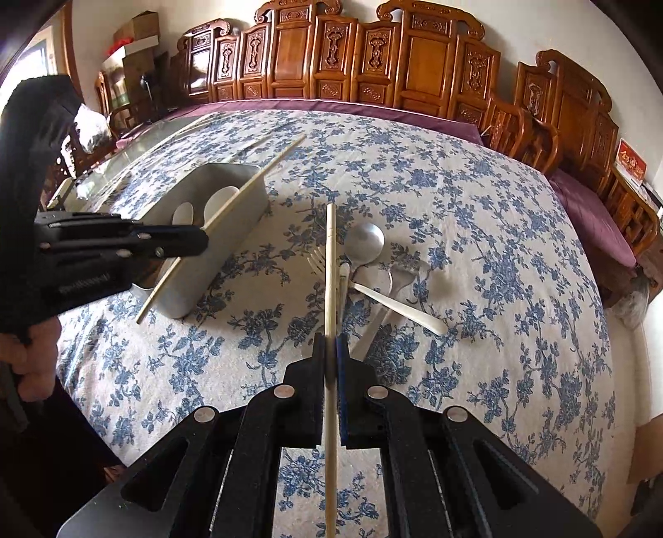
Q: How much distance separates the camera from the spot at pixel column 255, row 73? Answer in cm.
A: 107.2 centimeters
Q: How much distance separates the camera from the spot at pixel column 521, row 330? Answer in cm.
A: 21.8 centimeters
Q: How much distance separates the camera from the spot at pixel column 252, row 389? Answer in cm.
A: 19.2 centimeters
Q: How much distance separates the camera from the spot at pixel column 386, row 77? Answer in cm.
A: 92.0 centimeters
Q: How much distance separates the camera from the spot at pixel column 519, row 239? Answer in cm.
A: 30.4 centimeters
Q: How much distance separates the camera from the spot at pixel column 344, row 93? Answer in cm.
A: 104.3 centimeters
